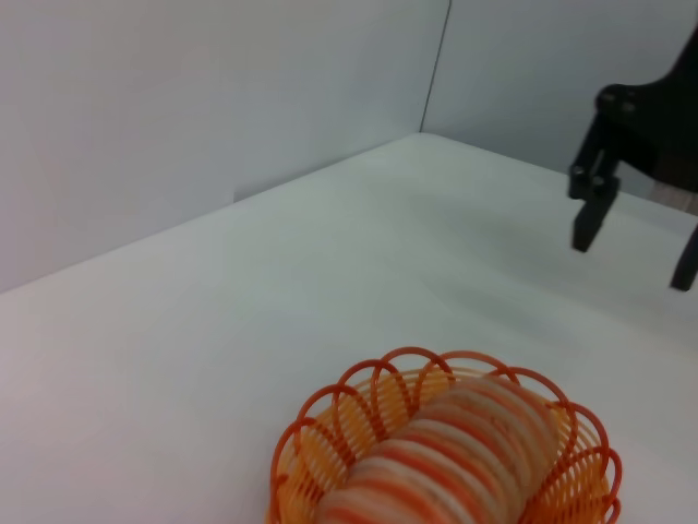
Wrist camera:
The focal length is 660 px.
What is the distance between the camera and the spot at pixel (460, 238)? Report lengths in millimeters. 580 millimeters
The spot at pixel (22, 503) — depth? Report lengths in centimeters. 28.1 centimeters
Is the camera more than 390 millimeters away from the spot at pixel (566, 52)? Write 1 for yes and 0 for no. 1
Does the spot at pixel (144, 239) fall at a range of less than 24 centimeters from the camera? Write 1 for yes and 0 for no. 0
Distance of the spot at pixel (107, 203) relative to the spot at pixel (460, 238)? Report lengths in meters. 0.293 meters
